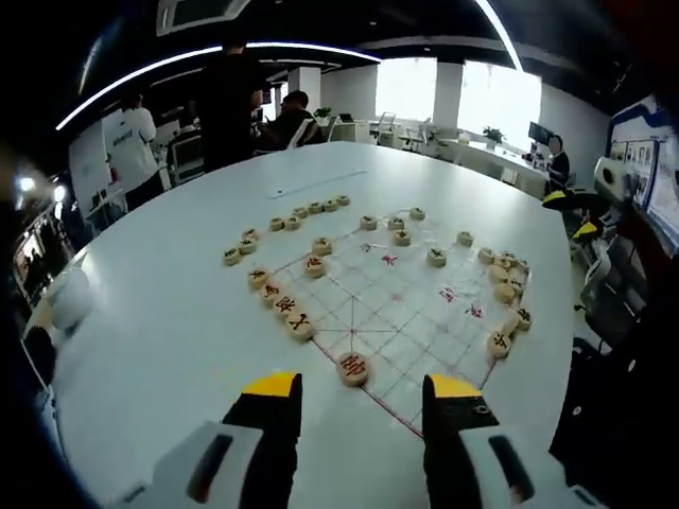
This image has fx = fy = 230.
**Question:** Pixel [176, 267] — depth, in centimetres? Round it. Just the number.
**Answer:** 26

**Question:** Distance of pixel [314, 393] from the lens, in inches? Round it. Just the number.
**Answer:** 6

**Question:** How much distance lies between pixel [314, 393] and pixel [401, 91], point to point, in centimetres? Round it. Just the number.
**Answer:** 551

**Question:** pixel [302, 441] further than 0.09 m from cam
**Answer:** yes

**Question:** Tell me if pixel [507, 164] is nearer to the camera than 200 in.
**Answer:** yes

